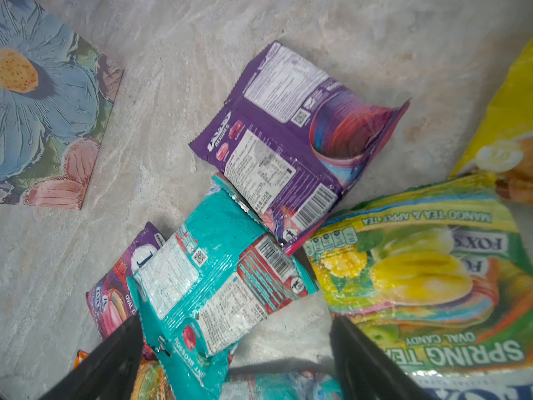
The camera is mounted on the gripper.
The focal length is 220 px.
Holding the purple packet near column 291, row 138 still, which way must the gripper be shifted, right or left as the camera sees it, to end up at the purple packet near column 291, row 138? Right.
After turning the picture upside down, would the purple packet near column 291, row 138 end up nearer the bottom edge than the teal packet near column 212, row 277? Yes.
